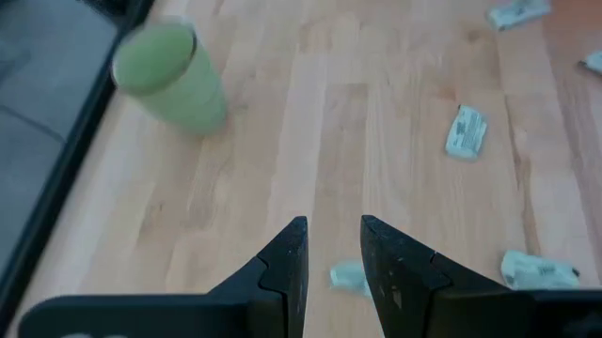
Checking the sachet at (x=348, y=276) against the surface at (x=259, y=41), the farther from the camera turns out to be the surface at (x=259, y=41).
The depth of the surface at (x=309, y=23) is 41 cm.
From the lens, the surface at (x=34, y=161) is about 158 cm away.
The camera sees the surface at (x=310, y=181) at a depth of 31 cm.
